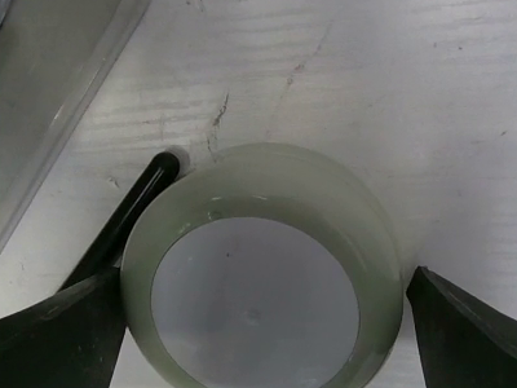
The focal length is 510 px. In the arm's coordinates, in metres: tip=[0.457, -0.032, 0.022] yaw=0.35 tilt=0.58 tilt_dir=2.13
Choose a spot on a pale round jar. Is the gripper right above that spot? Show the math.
Pale round jar: pixel (259, 298)
Going straight down, the gripper lands at: (269, 282)
Offset right in the picture ≈ 0.001 m
Offset up in the picture ≈ 0.006 m, ignoring height (the point only appears below the landing spot because of the viewpoint)
Picture right, in the arm's axes = (cos(yaw), sin(yaw)) = (cos(0.35), sin(0.35)) = (0.939, 0.343)
Picture up, in the arm's axes = (-sin(yaw), cos(yaw)) = (-0.343, 0.939)
Move = offset right × picture right + offset up × picture up = 0.001 × (0.939, 0.343) + 0.006 × (-0.343, 0.939) = (-0.001, 0.006) m
New position = tip + move = (0.457, -0.032) + (-0.001, 0.006) = (0.456, -0.026) m
Length of the move = √((-0.001)² + 0.006²) = 0.006 m
Lined up (within 0.02 m)? 0.006 < 0.02, so yes
